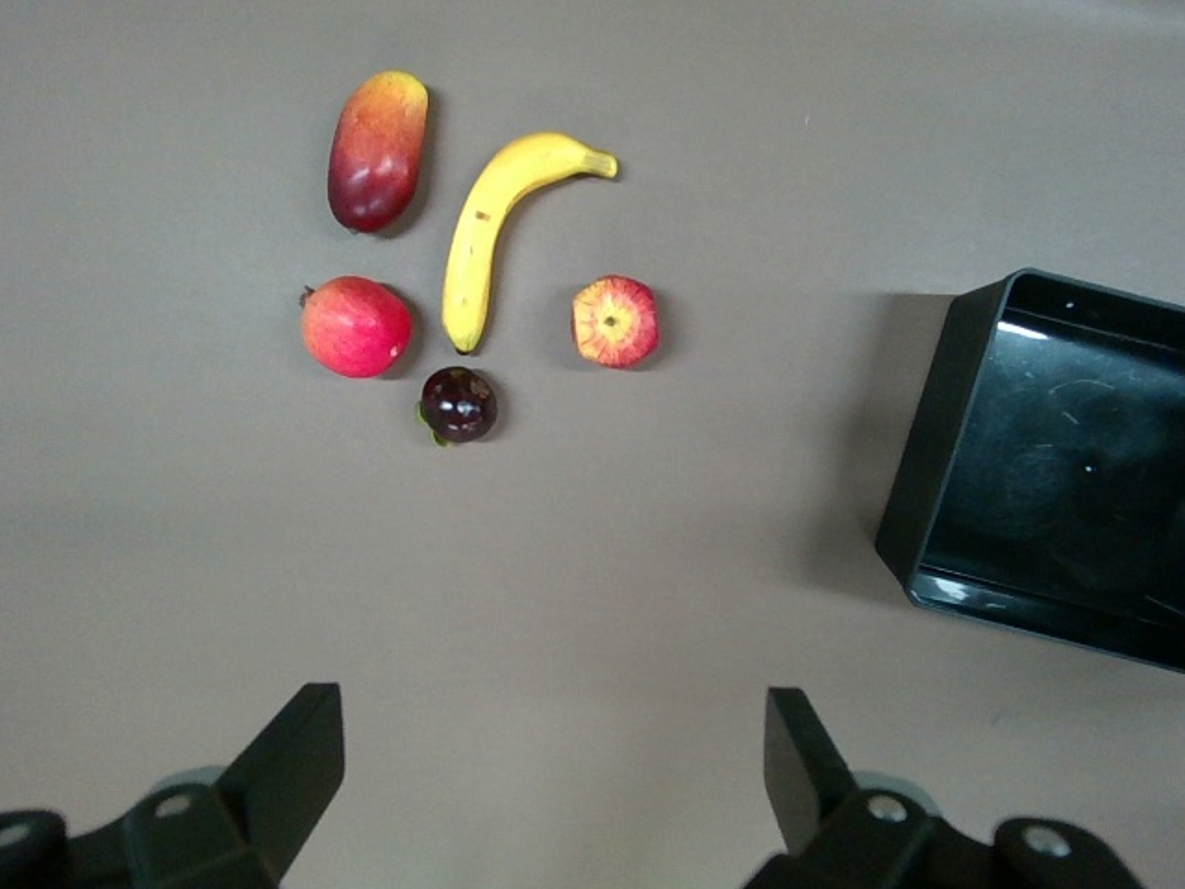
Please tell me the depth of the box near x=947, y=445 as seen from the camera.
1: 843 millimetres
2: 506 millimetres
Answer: 2
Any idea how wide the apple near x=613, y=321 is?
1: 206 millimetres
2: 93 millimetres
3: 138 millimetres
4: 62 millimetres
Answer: 4
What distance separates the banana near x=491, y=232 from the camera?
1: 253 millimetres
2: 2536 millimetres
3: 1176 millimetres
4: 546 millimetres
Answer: 4
